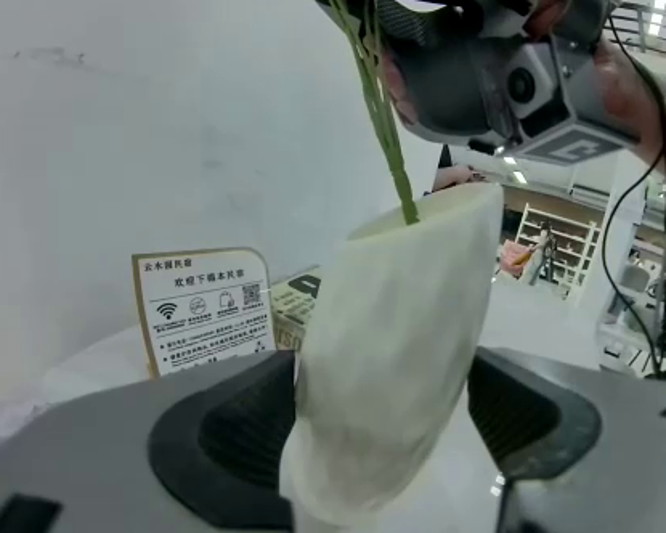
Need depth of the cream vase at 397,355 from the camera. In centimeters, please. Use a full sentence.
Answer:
The depth of the cream vase at 397,355 is 8.2 cm.
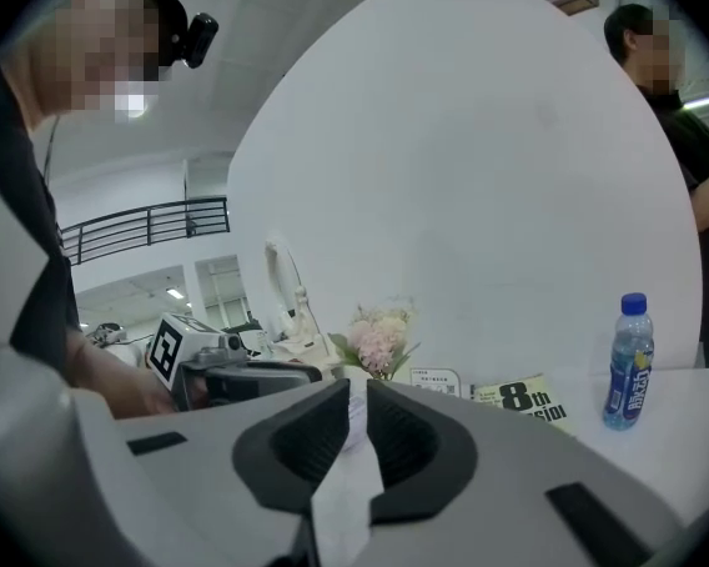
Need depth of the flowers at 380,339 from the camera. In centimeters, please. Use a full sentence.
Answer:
The depth of the flowers at 380,339 is 20.8 cm.
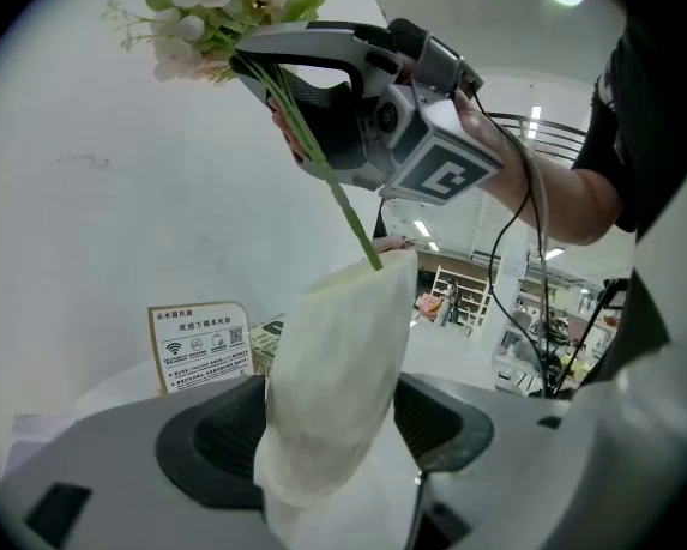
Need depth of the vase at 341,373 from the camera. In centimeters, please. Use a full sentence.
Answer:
The depth of the vase at 341,373 is 7.4 cm.
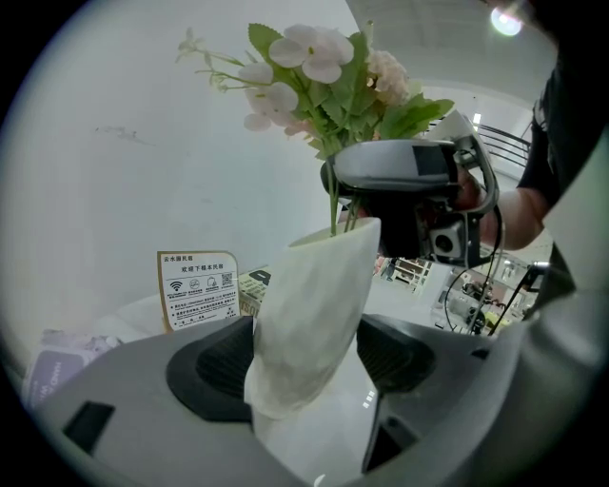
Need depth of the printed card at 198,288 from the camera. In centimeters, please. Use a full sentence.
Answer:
The depth of the printed card at 198,288 is 16.8 cm.
